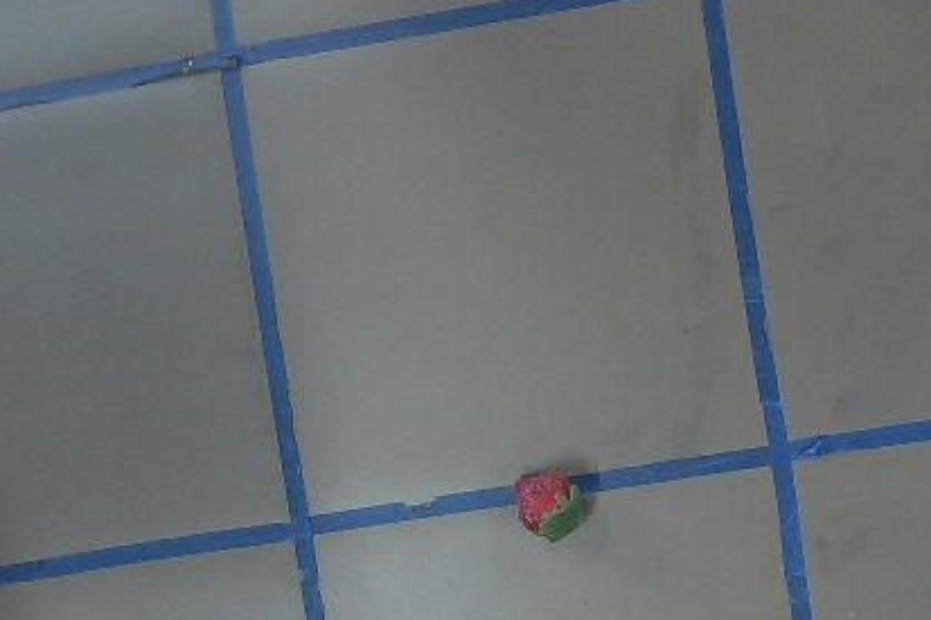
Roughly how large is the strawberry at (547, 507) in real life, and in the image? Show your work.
Actual span: about 3.3 cm
Opposite edges: (519, 507), (587, 507)
Span in the image = 587 - 519 = 68 px
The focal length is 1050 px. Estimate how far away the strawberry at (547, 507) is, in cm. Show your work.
Depth = focal length * actual span / span in the image = 1050 * 3.3 / 68 = 51.0 cm
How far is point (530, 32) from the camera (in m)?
0.516
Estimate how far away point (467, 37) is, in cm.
51.7
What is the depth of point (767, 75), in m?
0.512
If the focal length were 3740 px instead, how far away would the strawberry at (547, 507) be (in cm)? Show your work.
Depth = focal length * actual span / span in the image = 3740 * 3.3 / 68 = 181.5 cm
